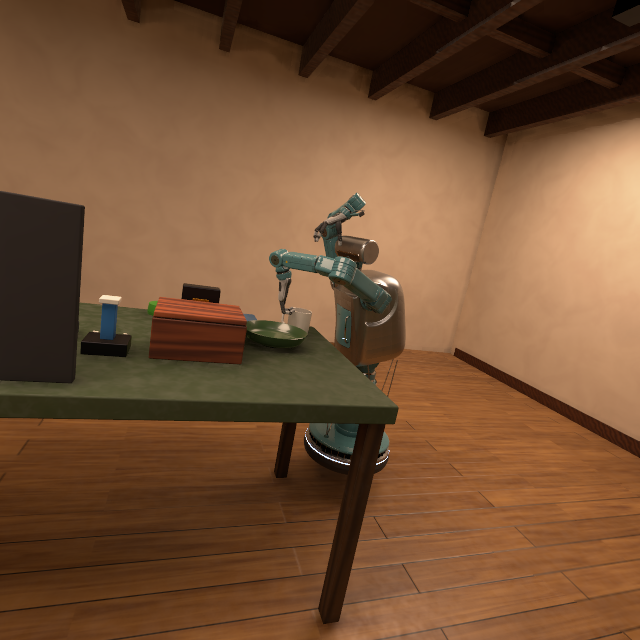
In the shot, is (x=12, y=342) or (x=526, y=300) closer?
(x=12, y=342)

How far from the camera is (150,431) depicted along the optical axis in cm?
228.9

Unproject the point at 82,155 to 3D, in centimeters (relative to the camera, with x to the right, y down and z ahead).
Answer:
(-222.8, -154.3, 370.2)

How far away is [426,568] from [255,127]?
4.049 m

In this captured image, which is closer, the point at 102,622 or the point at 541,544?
the point at 102,622

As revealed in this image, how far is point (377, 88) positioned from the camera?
4120 mm

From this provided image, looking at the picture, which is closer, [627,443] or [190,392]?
[190,392]

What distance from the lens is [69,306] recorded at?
0.904 m

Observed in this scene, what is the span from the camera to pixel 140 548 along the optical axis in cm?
150.4

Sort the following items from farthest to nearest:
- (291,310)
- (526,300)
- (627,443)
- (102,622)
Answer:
(526,300) → (627,443) → (291,310) → (102,622)

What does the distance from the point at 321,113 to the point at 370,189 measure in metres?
0.979

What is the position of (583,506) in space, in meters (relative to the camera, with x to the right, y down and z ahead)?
(1.572, 1.112, 2.354)

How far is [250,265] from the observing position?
443.5cm

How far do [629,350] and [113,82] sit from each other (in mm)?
5176

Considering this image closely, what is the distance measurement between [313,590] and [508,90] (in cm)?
405.9

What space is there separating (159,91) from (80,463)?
3.434m

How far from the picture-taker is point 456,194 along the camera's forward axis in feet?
16.377

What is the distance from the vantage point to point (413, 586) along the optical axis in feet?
5.130

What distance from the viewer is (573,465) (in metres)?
2.859

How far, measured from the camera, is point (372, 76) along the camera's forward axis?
14.027 ft

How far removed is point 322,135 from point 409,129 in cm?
107.1

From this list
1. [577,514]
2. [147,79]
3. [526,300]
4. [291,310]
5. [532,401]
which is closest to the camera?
[291,310]

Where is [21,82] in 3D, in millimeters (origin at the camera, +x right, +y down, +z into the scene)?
(-2599, -2068, 3435)
